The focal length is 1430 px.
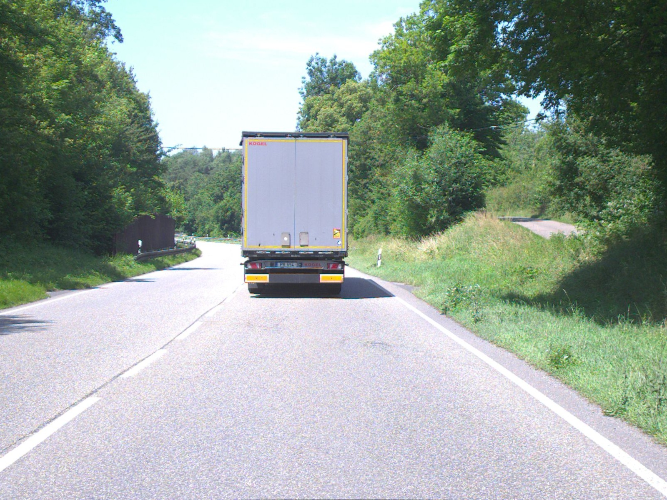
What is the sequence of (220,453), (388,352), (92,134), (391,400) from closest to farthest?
(220,453) → (391,400) → (388,352) → (92,134)

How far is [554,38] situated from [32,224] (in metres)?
32.1

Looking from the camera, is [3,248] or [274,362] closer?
[274,362]

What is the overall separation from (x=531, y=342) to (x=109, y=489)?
36.1ft

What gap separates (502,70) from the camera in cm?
2864

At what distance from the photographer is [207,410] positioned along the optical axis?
1254 centimetres

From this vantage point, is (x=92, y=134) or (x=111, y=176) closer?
(x=92, y=134)

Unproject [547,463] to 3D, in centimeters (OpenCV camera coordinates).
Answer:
(144, 143, 962)

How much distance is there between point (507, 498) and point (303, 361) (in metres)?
9.20

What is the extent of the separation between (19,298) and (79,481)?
22.0m

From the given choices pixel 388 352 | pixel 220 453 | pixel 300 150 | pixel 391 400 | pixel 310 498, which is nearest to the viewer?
pixel 310 498

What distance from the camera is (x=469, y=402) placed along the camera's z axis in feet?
43.3

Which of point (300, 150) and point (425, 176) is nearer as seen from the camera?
point (300, 150)

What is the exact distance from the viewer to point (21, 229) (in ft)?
176

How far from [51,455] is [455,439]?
9.82ft

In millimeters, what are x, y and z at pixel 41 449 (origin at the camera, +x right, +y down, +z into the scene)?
(-2063, 1405, 10109)

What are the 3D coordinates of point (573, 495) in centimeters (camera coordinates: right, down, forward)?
(142, 144, 846)

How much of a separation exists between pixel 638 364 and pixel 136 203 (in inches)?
2332

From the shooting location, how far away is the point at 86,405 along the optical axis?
1275 centimetres

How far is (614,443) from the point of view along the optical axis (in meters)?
10.6

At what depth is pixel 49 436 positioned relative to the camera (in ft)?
35.2

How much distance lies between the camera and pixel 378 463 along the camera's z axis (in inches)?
379

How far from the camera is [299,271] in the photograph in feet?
114
